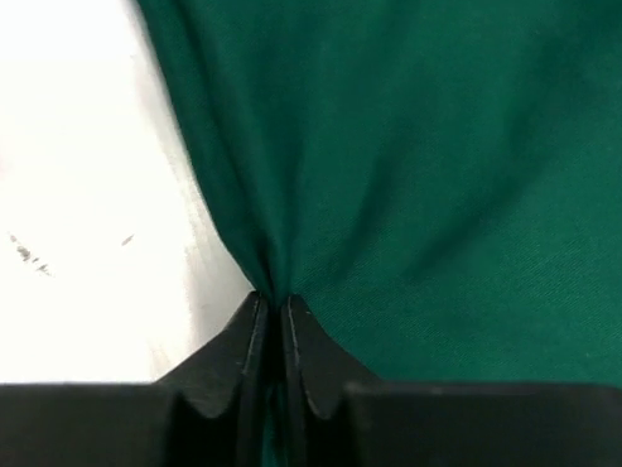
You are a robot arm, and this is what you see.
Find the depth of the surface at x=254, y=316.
Estimated at 120 mm.

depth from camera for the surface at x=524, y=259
Around 144 mm.

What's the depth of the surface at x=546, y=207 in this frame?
145 mm, roughly.

